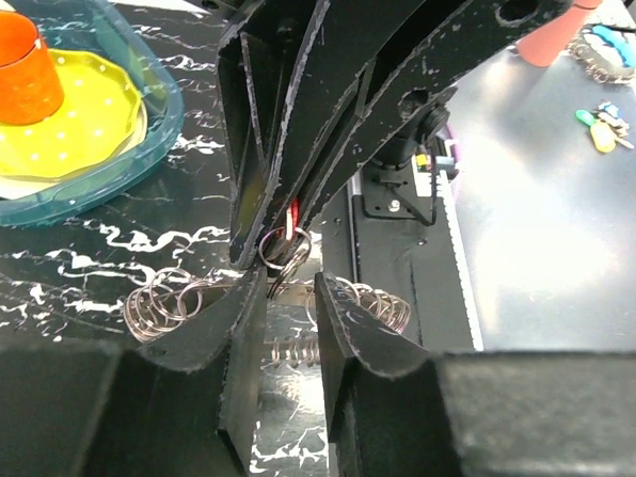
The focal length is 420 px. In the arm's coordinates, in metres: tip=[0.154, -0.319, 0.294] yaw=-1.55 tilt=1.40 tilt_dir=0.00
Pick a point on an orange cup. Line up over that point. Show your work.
Orange cup: at (28, 82)
Spot straight below the gripper: (290, 278)
Gap right in the image ≈ -0.258 m
Gap up in the image ≈ 0.285 m
Image right, in the arm's axes = (cos(yaw), sin(yaw)) = (cos(-1.55), sin(-1.55)) = (0.021, -1.000)
Image up, in the arm's axes = (-sin(yaw), cos(yaw)) = (1.000, 0.021)
Move = gap right · image right + gap up · image up = -0.258 · (0.021, -1.000) + 0.285 · (1.000, 0.021) = (0.280, 0.264) m
Goal = tip + move = (0.154, -0.319) + (0.280, 0.264) = (0.434, -0.055) m
Length of the move = √(0.280² + 0.264²) = 0.385 m
Lined up before the move (within 0.02 m)? 0.385 ≥ 0.02, so no
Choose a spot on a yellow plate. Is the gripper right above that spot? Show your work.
Yellow plate: at (94, 120)
Spot straight below the gripper: (290, 278)
Gap right in the image ≈ -0.209 m
Gap up in the image ≈ 0.294 m
Image right, in the arm's axes = (cos(yaw), sin(yaw)) = (cos(-1.55), sin(-1.55)) = (0.021, -1.000)
Image up, in the arm's axes = (-sin(yaw), cos(yaw)) = (1.000, 0.021)
Move = gap right · image right + gap up · image up = -0.209 · (0.021, -1.000) + 0.294 · (1.000, 0.021) = (0.290, 0.215) m
Goal = tip + move = (0.154, -0.319) + (0.290, 0.215) = (0.444, -0.104) m
Length of the move = √(0.290² + 0.215²) = 0.361 m
Lined up (within 0.02 m)? 0.361 ≥ 0.02, so no
